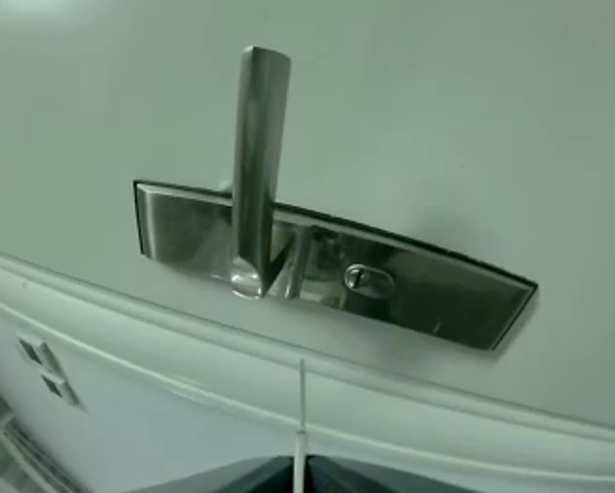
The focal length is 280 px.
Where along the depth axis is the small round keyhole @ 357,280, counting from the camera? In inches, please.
The small round keyhole @ 357,280 has a depth from the camera of 7.8 in.
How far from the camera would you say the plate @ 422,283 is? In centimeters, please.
The z-distance from the camera to the plate @ 422,283 is 19.0 cm.
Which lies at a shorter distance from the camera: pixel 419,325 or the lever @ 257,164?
Weighing pixel 419,325 against the lever @ 257,164 for camera distance, the nearer is the lever @ 257,164.
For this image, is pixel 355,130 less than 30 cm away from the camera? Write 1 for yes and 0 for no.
1
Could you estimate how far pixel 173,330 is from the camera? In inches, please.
Pixel 173,330 sits 10.6 in from the camera.
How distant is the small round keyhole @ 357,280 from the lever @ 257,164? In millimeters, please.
Taking depth into account, the lever @ 257,164 and the small round keyhole @ 357,280 are 108 mm apart.
